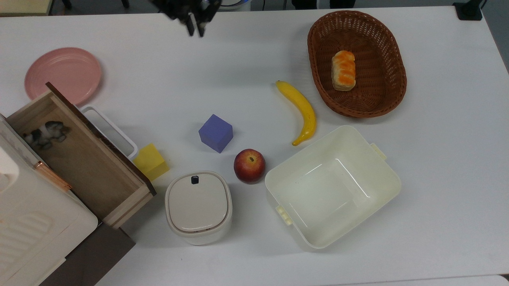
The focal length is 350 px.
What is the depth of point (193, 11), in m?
0.612
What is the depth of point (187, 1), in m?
0.591
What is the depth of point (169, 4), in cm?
64.1
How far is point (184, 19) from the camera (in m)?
0.641
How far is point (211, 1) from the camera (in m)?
0.596
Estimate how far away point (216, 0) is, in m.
0.588
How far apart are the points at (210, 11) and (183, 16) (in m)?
0.057
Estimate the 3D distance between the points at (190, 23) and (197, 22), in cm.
3.0
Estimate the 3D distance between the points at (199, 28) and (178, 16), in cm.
4.3
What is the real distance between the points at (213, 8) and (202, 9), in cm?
4.3
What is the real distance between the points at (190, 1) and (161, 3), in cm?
6.3
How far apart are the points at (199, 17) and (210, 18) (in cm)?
2.1
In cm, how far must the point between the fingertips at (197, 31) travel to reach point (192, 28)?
1.1
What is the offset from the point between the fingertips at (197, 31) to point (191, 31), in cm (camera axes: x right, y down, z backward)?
-1.0, 0.3, 1.1
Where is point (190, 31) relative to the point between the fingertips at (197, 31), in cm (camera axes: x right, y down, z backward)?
-1.1, 0.4, 1.4
